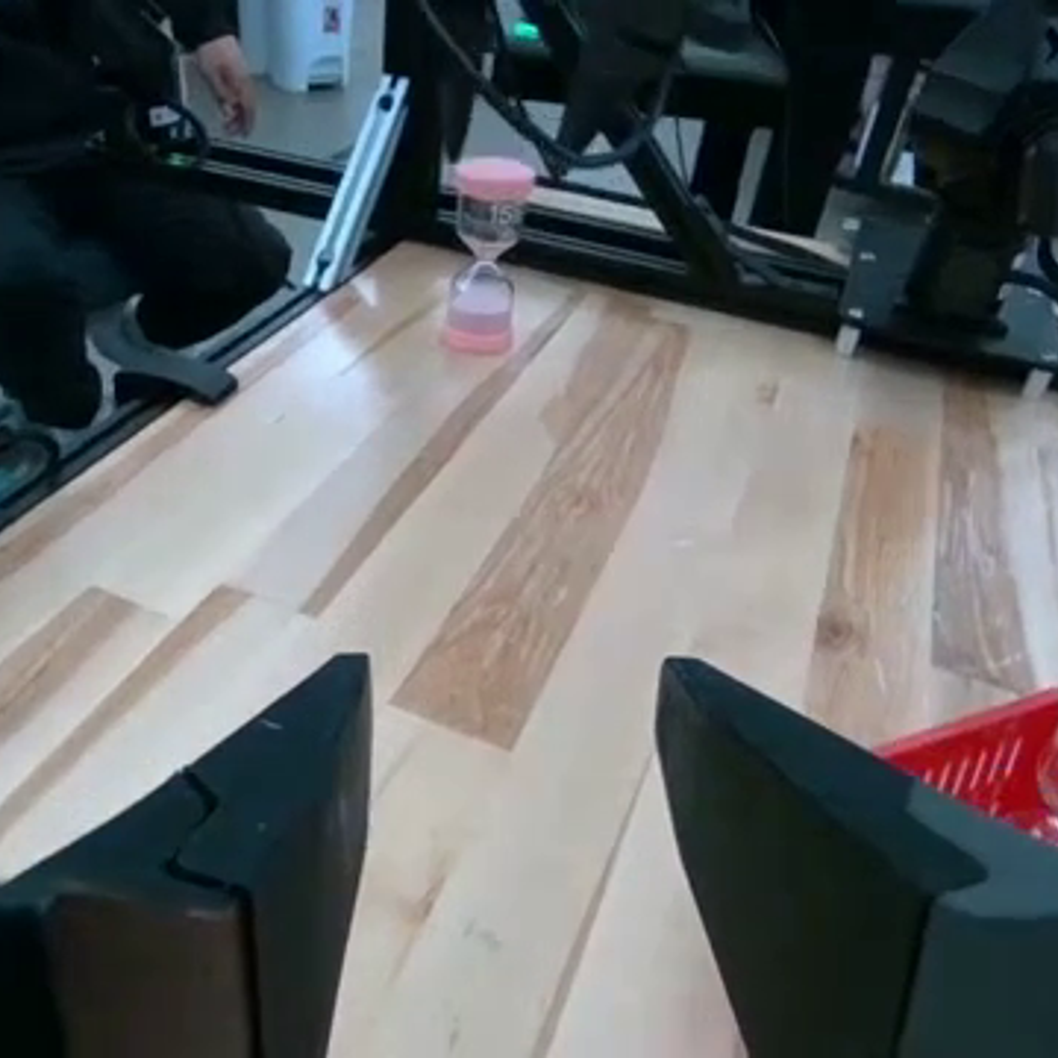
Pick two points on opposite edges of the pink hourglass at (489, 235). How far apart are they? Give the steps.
Physical size ~ 10.3 cm
Edges: (479, 350), (496, 160)
Size in the image = sqrt((496 - 479)**2 + (350 - 160)**2) = 191 px
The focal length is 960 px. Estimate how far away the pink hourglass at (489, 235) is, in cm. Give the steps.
Depth = focal length * physical size / size in the image = 960 * 10.3 / 191 = 51.8 cm
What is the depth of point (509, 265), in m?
0.664
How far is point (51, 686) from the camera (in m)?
0.331
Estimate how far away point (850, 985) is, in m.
0.067
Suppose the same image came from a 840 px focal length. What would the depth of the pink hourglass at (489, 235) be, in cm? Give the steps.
Depth = focal length * physical size / size in the image = 840 * 10.3 / 191 = 45.3 cm
